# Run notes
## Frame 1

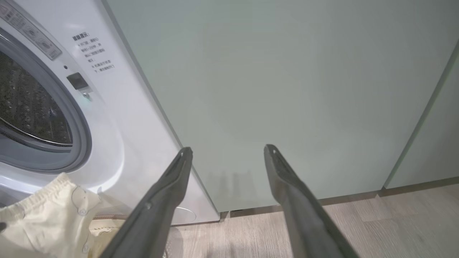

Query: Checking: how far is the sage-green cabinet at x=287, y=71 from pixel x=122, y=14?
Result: Approx. 20.0 cm.
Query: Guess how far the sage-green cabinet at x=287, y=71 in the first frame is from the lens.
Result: Approx. 22.7 cm.
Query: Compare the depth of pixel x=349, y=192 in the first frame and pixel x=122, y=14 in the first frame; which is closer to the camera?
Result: Pixel x=122, y=14 in the first frame.
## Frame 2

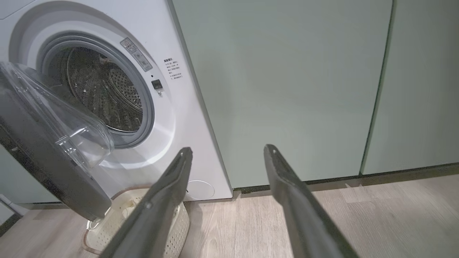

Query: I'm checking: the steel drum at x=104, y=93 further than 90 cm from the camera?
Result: No.
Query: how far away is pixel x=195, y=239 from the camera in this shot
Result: Approx. 56.9 cm.
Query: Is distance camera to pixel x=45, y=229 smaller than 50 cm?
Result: No.
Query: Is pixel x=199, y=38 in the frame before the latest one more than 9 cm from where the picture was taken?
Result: Yes.
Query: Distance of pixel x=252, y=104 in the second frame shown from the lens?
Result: Approx. 43.4 cm.
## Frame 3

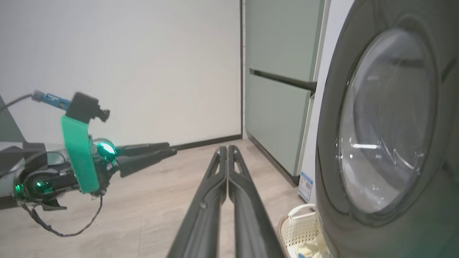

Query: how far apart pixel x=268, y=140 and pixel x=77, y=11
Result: Approx. 113.3 cm.
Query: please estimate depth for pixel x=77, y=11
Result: Approx. 78.4 cm.
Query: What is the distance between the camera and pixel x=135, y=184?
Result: Approx. 89.6 cm.
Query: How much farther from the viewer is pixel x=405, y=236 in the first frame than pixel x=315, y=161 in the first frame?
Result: Approx. 5.5 cm.
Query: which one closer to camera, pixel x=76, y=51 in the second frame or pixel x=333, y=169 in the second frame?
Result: Pixel x=76, y=51 in the second frame.
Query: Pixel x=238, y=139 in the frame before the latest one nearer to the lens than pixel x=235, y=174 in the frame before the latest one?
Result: Yes.
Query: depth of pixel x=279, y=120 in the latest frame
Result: Approx. 80.4 cm.
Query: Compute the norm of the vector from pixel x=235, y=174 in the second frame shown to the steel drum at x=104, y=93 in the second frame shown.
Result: Approx. 46.3 cm.
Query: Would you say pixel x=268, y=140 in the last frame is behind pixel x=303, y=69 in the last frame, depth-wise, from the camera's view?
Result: Yes.
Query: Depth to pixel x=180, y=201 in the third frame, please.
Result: Approx. 79.1 cm.
